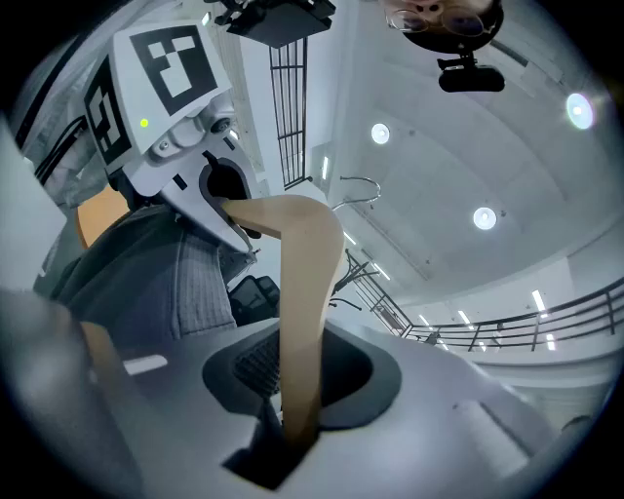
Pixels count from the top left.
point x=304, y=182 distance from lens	4.767 metres
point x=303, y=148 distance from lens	3.814 metres
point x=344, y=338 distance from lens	0.071 metres
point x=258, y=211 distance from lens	0.121 metres
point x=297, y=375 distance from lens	0.075 metres
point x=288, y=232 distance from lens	0.109 metres
